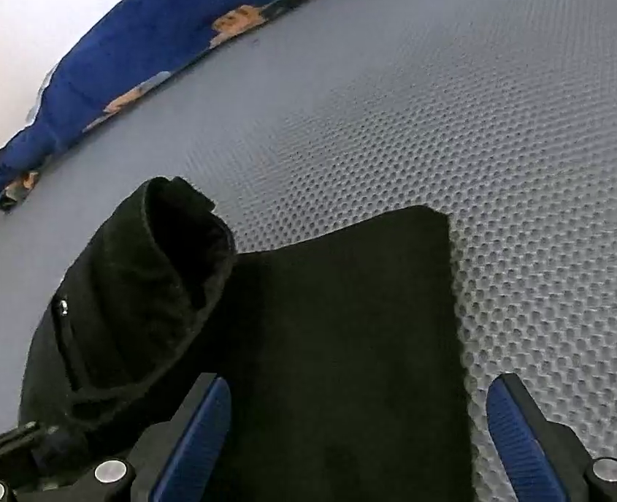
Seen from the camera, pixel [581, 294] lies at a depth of 151 mm.
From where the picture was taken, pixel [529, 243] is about 174 mm away.
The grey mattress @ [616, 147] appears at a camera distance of 171 mm.
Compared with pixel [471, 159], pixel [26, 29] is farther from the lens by 307 mm.
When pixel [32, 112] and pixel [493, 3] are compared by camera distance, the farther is pixel [32, 112].
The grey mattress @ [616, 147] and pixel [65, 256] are 476 mm apart.
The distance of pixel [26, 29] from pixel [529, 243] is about 710 mm.
